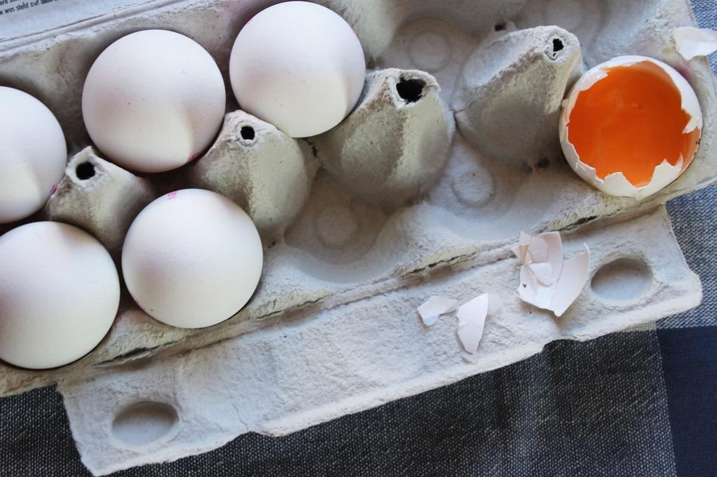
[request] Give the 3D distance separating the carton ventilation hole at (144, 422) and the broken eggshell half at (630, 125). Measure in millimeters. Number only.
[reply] 179
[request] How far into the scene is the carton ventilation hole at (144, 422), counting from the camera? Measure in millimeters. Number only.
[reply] 315
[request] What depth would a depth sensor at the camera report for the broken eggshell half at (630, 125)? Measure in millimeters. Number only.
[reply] 315
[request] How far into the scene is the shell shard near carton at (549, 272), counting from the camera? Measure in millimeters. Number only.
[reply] 316
